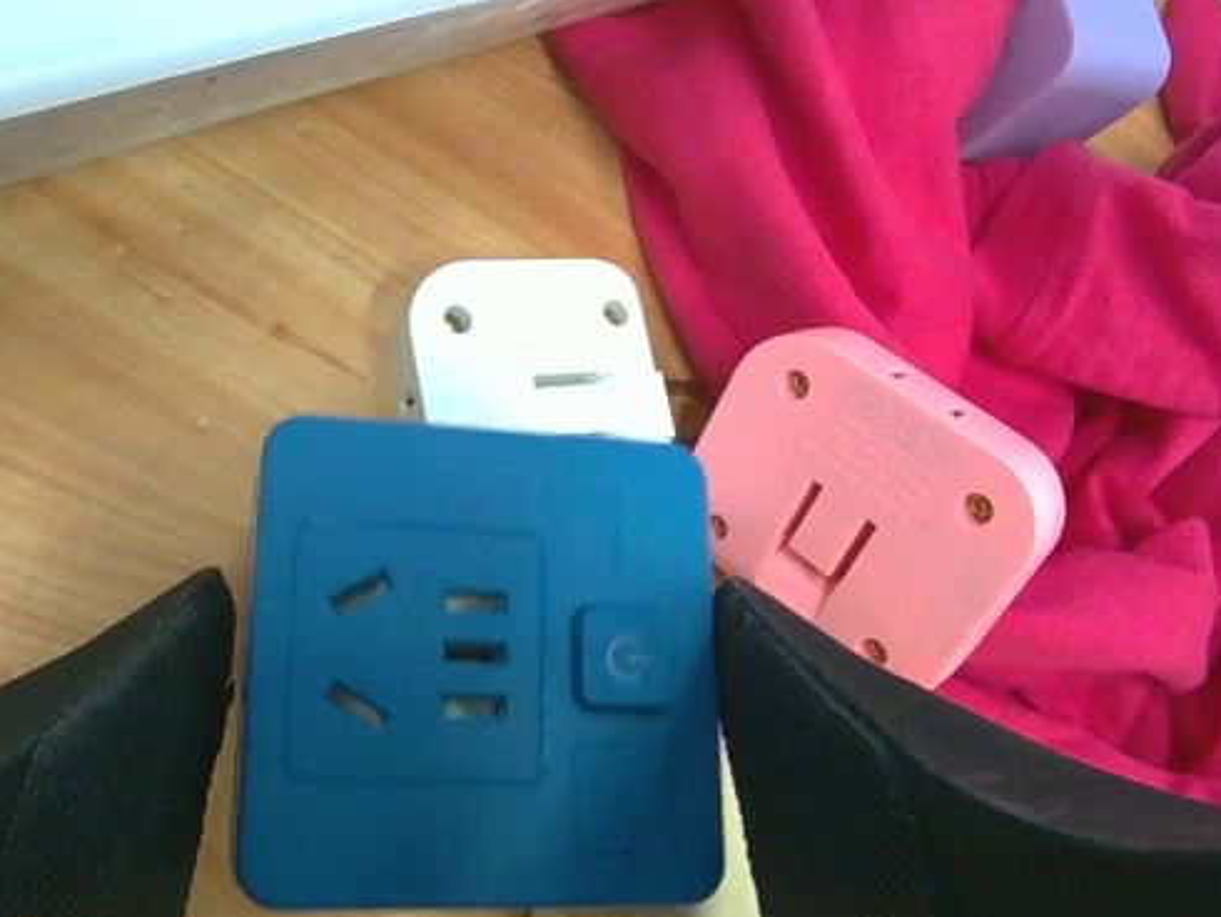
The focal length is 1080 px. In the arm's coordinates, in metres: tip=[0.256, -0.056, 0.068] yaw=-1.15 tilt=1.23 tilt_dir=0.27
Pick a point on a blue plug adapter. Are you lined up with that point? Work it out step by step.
Blue plug adapter: at (482, 728)
Spot straight below the gripper: (470, 600)
Offset right in the picture ≈ -0.008 m
Offset up in the picture ≈ -0.020 m
Picture right, in the arm's axes = (cos(yaw), sin(yaw)) = (cos(-1.15), sin(-1.15)) = (0.408, -0.913)
Picture up, in the arm's axes = (-sin(yaw), cos(yaw)) = (0.913, 0.408)
Move = offset right * picture right + offset up * picture up = -0.008 * (0.408, -0.913) + (-0.020) * (0.913, 0.408) = (-0.022, -0.001) m
Target = tip + move = (0.256, -0.056) + (-0.022, -0.001) = (0.234, -0.057) m
Length of the move = sqrt((-0.022)^2 + (-0.001)^2) = 0.022 m
Lined up (within 0.02 m)? 0.022 >= 0.02, so no
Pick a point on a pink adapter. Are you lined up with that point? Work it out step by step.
Pink adapter: at (885, 494)
Spot straight below the gripper: (470, 600)
Offset right in the picture ≈ 0.086 m
Offset up in the picture ≈ 0.030 m
Picture right, in the arm's axes = (cos(yaw), sin(yaw)) = (cos(-1.15), sin(-1.15)) = (0.408, -0.913)
Picture up, in the arm's axes = (-sin(yaw), cos(yaw)) = (0.913, 0.408)
Move = offset right * picture right + offset up * picture up = 0.086 * (0.408, -0.913) + 0.030 * (0.913, 0.408) = (0.062, -0.066) m
Target = tip + move = (0.256, -0.056) + (0.062, -0.066) = (0.318, -0.122) m
Length of the move = sqrt(0.062^2 + (-0.066)^2) = 0.091 m
Lined up (within 0.02 m)? 0.091 >= 0.02, so no
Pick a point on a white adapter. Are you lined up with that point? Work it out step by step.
White adapter: at (524, 350)
Spot straight below the gripper: (470, 600)
Offset right in the picture ≈ 0.027 m
Offset up in the picture ≈ 0.060 m
Picture right, in the arm's axes = (cos(yaw), sin(yaw)) = (cos(-1.15), sin(-1.15)) = (0.408, -0.913)
Picture up, in the arm's axes = (-sin(yaw), cos(yaw)) = (0.913, 0.408)
Move = offset right * picture right + offset up * picture up = 0.027 * (0.408, -0.913) + 0.060 * (0.913, 0.408) = (0.066, 0.000) m
Target = tip + move = (0.256, -0.056) + (0.066, 0.000) = (0.322, -0.056) m
Length of the move = sqrt(0.066^2 + 0.000^2) = 0.066 m
Lined up (within 0.02 m)? 0.066 >= 0.02, so no
